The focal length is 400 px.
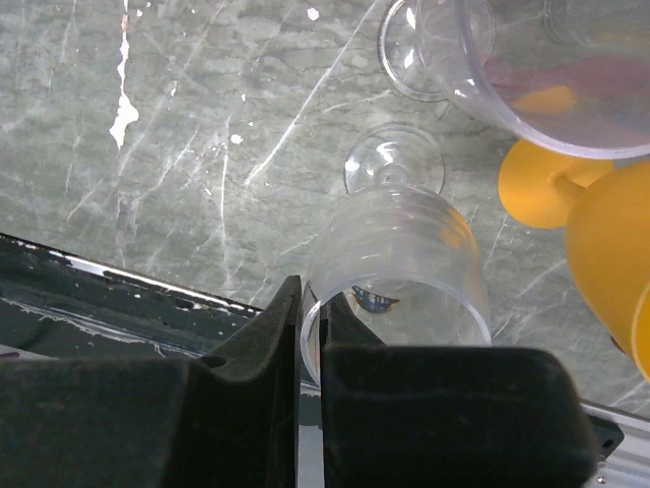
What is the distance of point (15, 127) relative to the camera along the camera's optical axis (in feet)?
0.953

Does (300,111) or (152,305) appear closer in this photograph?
(300,111)

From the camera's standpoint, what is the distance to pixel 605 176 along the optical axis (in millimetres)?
177

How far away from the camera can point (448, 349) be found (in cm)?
3.5

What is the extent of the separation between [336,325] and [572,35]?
0.245m

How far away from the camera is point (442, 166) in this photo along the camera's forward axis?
0.902 feet

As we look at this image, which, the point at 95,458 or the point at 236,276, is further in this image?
the point at 236,276

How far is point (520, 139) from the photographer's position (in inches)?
10.32

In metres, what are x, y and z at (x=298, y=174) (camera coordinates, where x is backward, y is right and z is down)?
(-0.286, -0.025, -0.048)

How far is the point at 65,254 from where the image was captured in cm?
33.2

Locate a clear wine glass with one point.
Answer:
[395,258]

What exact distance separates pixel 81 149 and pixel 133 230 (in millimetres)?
69

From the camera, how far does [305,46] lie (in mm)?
251

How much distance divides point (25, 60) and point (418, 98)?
0.268 metres

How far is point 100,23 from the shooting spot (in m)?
0.256

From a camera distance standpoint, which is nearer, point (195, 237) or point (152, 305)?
point (195, 237)

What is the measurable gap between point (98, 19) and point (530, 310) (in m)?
0.372

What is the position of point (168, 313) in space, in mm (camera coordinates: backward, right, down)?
(-346, -143, 63)

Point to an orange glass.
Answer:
(610, 254)
